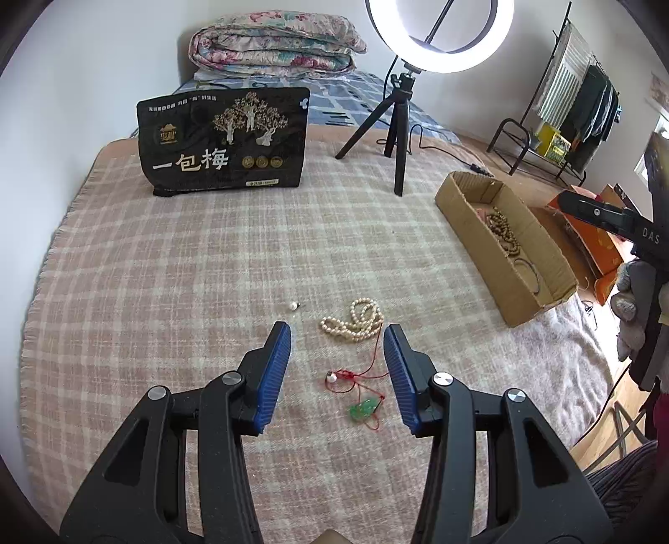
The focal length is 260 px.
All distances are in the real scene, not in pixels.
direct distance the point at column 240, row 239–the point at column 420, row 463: 12.1 inches
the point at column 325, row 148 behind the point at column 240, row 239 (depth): 6.7 inches
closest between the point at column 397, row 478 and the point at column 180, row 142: the point at column 397, row 478
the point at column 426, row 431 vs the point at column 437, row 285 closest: the point at column 426, row 431
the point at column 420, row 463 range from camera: 6.9 inches
